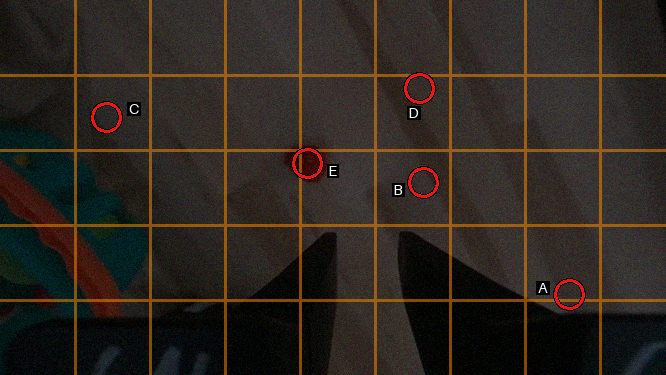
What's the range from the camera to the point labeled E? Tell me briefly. It's roughly 8.0 inches from the lens.
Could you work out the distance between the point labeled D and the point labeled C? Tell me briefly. Roughly 8.2 inches in a straight line.
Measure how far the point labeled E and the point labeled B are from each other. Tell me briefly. About 3.0 inches apart.
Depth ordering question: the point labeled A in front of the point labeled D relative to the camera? Nope.
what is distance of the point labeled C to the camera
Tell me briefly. Estimated at 9.0 inches.
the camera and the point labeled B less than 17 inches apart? Yep.
